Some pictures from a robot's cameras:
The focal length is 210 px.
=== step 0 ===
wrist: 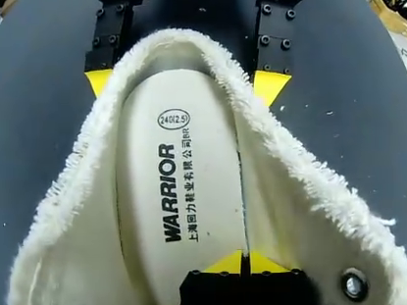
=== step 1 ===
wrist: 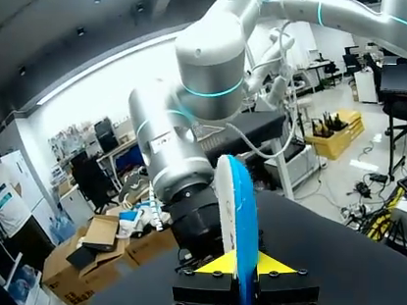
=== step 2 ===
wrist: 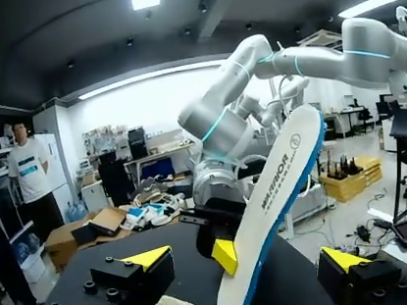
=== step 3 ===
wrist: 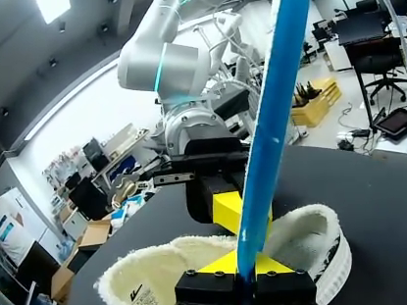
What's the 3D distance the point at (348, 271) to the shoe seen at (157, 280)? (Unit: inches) 6.1 inches.
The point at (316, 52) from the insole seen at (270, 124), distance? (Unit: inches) 276.1 inches.
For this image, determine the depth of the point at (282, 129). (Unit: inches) 2.4 inches.
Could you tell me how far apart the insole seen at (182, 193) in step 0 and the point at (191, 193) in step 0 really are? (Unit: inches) 0.2 inches.
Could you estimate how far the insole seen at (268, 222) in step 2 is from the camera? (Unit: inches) 5.6 inches.
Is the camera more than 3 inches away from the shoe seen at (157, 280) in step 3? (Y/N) Y.
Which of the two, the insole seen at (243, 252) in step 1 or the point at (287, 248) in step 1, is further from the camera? The point at (287, 248) in step 1.
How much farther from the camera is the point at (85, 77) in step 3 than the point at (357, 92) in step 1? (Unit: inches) 19.2 inches.
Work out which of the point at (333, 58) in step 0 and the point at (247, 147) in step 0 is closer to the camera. The point at (247, 147) in step 0.
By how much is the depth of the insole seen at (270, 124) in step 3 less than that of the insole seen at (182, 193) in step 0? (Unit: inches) 1.6 inches.
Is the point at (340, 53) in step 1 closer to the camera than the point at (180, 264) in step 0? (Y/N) N.
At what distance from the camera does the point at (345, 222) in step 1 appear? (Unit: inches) 43.7 inches.
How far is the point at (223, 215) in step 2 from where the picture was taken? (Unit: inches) 10.9 inches.
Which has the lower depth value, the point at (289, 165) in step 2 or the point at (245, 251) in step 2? The point at (289, 165) in step 2.
